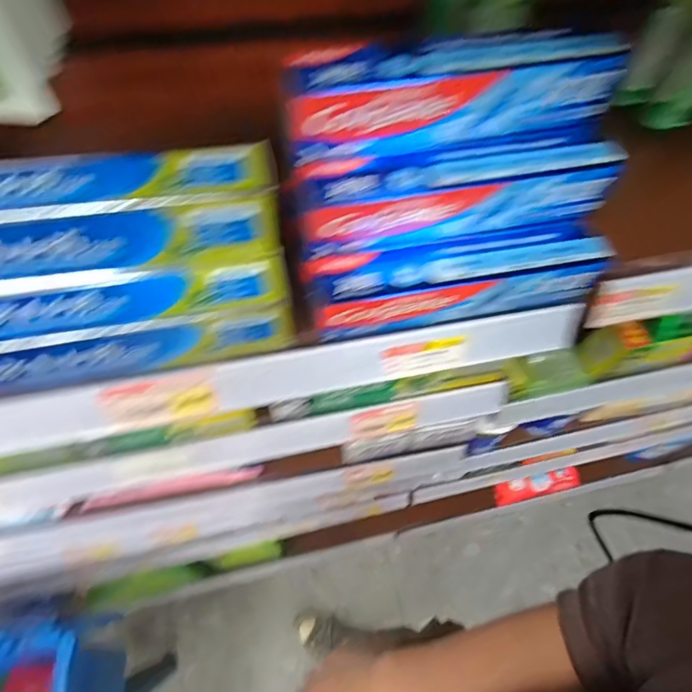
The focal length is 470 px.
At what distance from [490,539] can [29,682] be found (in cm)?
126.8

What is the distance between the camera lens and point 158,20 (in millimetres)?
400

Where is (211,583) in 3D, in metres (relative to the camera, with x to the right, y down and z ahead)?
(-0.417, 0.739, 1.456)

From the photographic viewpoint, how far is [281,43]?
417mm

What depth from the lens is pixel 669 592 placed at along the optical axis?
13.35 inches

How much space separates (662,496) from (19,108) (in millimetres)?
1956

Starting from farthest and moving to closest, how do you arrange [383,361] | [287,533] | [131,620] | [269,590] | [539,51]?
[269,590]
[131,620]
[287,533]
[383,361]
[539,51]

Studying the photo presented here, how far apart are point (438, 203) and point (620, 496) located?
168.0 cm

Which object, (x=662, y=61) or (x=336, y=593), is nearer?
(x=662, y=61)

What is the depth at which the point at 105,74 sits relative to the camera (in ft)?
1.341

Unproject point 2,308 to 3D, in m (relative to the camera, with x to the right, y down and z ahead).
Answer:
(-0.199, -0.022, 0.271)

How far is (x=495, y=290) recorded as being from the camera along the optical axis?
334mm

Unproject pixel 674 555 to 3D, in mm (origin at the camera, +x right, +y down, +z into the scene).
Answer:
(248, 158, 354)

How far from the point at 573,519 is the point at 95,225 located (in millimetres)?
1703

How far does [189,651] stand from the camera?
1.390 m

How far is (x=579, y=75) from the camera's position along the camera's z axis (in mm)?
285

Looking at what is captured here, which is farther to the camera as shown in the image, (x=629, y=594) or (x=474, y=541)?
(x=474, y=541)

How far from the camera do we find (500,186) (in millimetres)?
305

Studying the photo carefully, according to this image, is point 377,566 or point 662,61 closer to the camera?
point 662,61

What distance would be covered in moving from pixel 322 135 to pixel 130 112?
263 mm

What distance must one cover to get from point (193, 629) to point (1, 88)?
5.120 feet

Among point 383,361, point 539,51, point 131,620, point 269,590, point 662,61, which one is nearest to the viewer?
point 539,51

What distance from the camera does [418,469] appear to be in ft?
3.502
